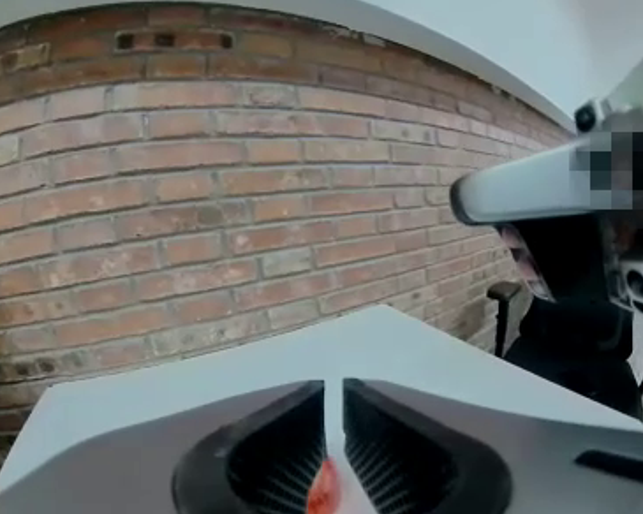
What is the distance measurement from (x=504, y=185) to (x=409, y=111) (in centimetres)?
67.4

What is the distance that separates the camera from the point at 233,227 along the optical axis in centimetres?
49.8

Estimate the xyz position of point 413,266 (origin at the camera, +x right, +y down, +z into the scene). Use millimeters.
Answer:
(257, 27, 718)

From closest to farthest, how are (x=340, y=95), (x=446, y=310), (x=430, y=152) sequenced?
(x=340, y=95)
(x=430, y=152)
(x=446, y=310)

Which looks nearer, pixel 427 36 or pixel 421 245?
pixel 427 36

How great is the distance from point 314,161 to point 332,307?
0.33m

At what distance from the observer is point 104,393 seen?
0.37 metres

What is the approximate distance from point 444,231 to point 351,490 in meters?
0.72

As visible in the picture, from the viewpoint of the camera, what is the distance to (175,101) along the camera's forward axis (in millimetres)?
411

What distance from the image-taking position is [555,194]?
0.09 meters

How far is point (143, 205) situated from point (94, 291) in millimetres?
180

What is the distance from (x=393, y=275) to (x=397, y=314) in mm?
120

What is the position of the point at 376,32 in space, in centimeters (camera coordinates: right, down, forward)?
(12.1, -52.3, 50.2)

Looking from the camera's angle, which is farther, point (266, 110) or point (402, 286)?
point (402, 286)

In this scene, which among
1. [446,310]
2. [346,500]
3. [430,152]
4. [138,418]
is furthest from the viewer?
[446,310]

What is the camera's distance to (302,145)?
1.743 ft

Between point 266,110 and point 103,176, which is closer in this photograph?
point 103,176

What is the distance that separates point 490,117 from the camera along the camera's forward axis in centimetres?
80.8

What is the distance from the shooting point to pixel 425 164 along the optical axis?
688 mm

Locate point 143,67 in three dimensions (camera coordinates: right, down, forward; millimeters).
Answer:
(-323, -340, 371)

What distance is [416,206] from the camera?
69.4 cm

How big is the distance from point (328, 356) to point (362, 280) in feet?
0.74

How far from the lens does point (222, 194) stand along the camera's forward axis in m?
0.48
